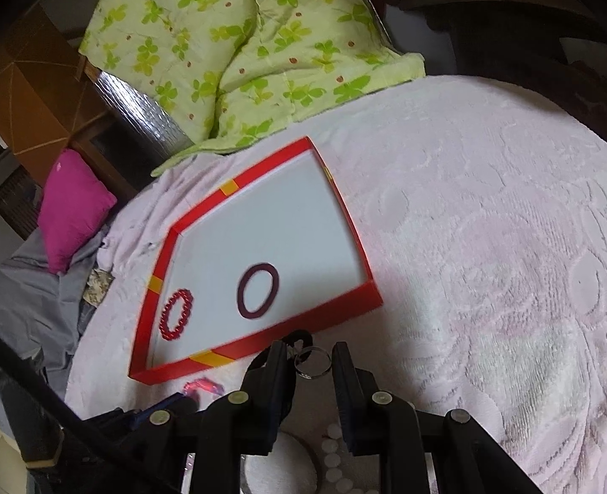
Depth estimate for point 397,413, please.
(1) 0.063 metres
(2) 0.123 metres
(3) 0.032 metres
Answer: 1
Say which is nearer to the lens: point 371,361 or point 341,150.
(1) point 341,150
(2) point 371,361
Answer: 2
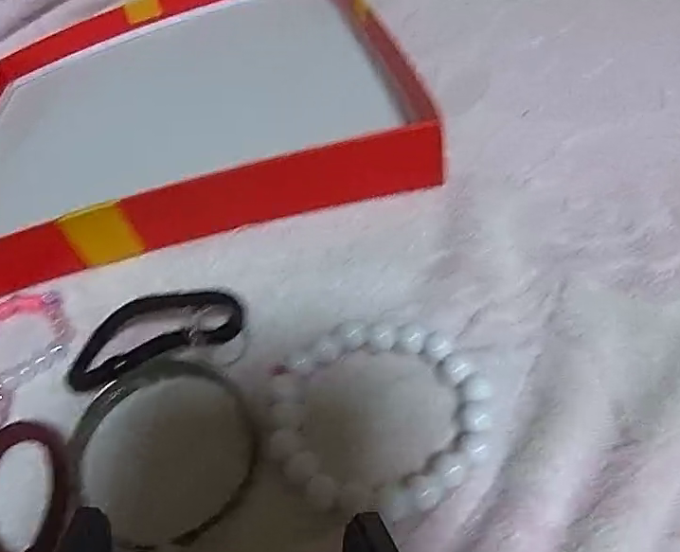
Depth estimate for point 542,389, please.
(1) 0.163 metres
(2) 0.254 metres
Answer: 1
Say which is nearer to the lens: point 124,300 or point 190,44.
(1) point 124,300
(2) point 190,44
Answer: 1
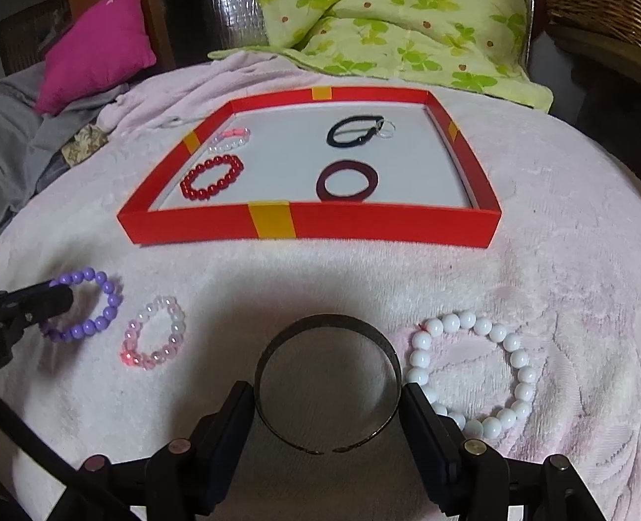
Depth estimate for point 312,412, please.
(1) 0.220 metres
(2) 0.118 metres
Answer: 2
